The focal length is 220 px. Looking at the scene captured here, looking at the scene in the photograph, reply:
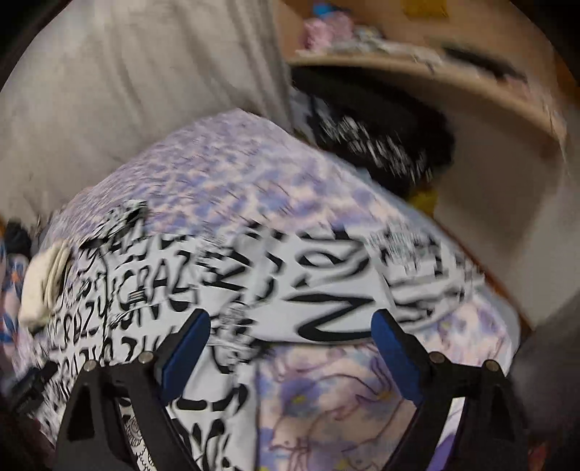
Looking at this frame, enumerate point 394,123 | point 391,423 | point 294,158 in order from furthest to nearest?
point 394,123
point 294,158
point 391,423

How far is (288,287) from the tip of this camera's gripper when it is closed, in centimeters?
18.1

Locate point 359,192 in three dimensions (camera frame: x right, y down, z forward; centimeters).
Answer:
(13.3, -10.9, 40.6)

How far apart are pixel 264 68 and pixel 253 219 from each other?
102.2cm

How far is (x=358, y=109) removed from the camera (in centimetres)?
69.0

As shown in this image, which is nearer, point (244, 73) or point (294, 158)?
point (294, 158)

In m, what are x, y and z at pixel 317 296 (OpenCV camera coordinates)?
(0.031, 0.053, 0.244)

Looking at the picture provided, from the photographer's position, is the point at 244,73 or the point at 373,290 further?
the point at 244,73

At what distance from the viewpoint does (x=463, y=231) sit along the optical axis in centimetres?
77.7

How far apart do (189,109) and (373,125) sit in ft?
3.34

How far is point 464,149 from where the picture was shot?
23.00 inches

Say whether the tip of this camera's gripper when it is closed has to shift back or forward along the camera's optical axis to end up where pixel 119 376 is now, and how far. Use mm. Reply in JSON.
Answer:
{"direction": "back", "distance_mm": 78}

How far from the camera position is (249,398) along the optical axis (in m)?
0.20

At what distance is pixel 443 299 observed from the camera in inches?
8.74

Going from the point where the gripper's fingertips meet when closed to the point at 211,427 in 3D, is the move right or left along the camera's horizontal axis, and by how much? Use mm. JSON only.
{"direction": "left", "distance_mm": 88}

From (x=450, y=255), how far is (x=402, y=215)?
117 mm

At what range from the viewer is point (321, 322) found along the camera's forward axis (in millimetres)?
220

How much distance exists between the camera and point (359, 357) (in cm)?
21.5

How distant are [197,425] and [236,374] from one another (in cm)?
8.6

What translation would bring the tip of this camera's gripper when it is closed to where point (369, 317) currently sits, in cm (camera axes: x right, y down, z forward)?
(8.3, 3.7, 8.9)

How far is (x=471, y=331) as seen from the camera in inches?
7.22

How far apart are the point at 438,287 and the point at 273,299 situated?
224 millimetres

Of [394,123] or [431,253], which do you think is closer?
[431,253]

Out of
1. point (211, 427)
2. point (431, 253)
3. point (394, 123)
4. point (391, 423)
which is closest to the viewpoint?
point (391, 423)

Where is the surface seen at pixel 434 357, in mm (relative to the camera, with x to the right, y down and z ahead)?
(56, 42, 66)

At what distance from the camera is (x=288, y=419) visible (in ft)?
0.60

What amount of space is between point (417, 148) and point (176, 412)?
3.007ft
